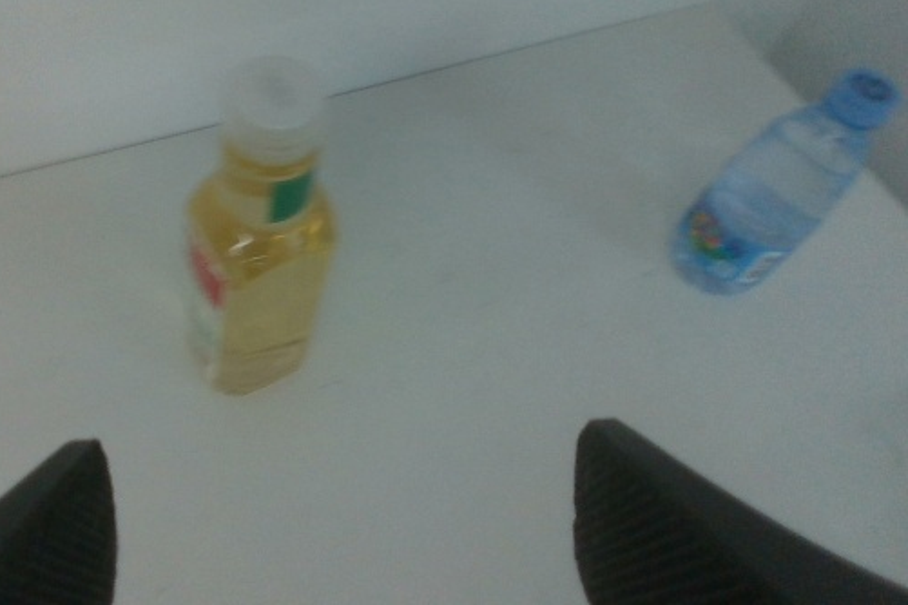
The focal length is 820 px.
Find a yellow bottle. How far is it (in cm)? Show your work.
Pixel: (258, 241)
Endpoints: (189, 225), (336, 225)
Apparent span = 336 - 189 = 147 px
Physical span ~ 6.7 cm
Depth = focal length * physical span / apparent span = 820 * 6.7 / 147 = 37.4 cm
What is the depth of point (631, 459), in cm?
10.0
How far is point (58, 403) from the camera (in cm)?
45.2
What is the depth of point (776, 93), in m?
0.672
